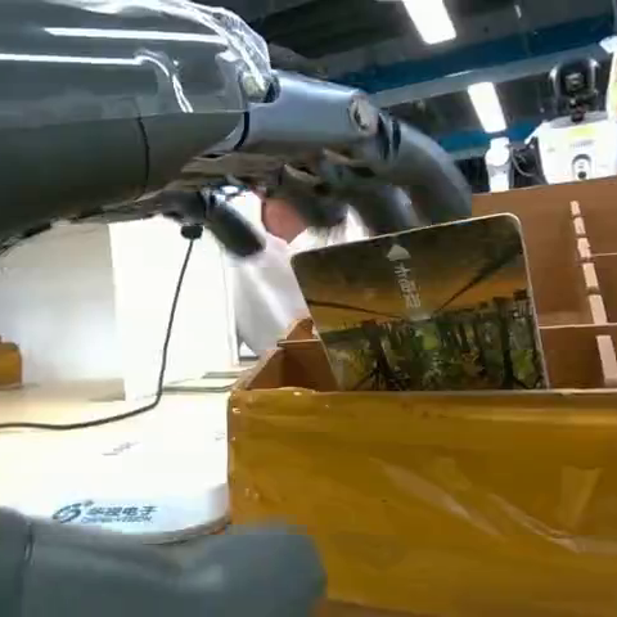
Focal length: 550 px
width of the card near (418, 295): 0.051 m
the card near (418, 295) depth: 0.125 m
